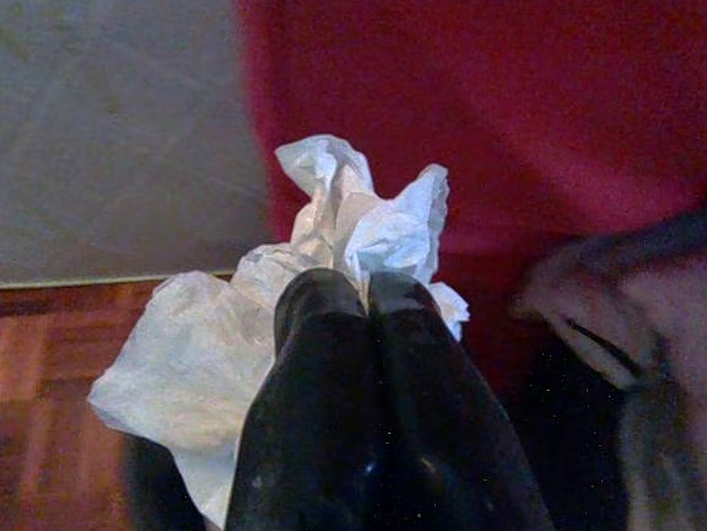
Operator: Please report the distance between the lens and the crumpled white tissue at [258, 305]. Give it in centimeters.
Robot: About 11.1 cm.
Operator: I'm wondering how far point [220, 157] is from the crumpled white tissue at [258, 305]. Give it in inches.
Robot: Roughly 16.4 in.
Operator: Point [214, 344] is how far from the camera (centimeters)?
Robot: About 10.5 cm from the camera.
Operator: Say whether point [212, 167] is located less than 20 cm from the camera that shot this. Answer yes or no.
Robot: no
